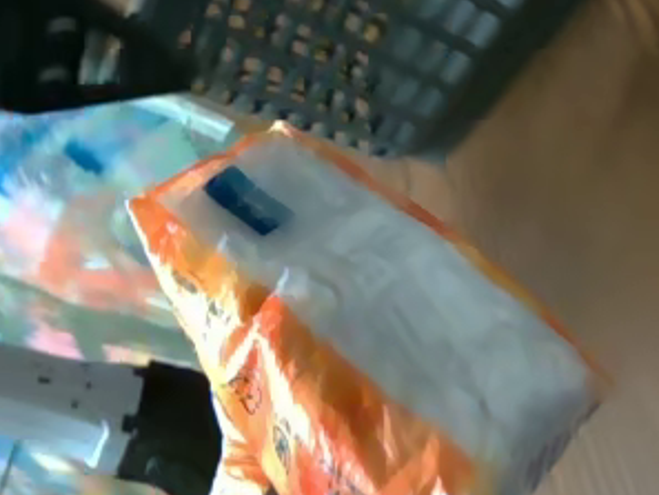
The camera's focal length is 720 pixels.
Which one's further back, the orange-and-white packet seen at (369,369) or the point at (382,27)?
the point at (382,27)

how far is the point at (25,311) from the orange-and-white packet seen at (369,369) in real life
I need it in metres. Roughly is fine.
1.28 metres

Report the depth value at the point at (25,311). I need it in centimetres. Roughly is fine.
124 centimetres

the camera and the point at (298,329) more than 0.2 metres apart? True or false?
false

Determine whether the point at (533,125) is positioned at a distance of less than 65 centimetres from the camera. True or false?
true

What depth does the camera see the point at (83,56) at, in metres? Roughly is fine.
0.32 metres

